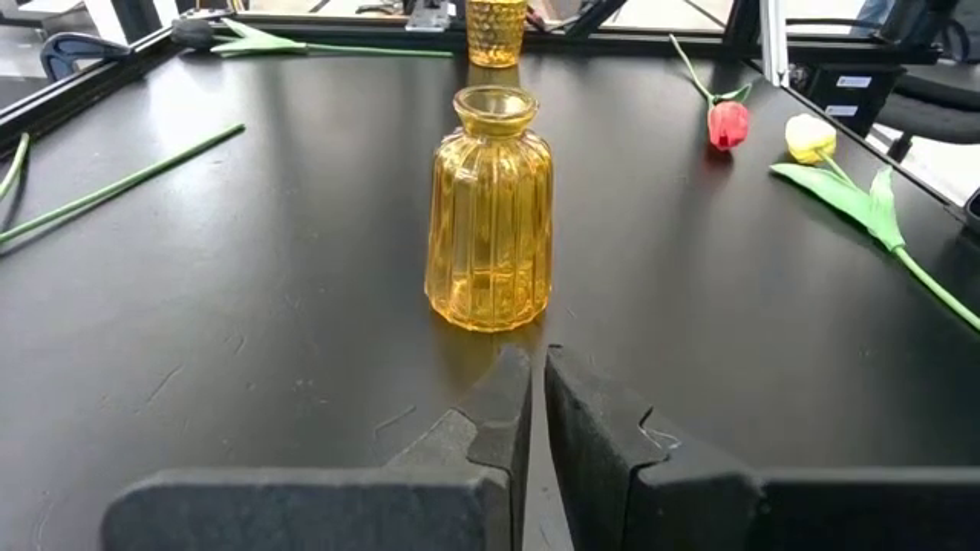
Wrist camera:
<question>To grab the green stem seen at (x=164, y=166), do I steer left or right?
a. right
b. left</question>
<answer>b. left</answer>
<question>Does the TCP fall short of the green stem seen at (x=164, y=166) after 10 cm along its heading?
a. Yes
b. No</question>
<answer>a. Yes</answer>
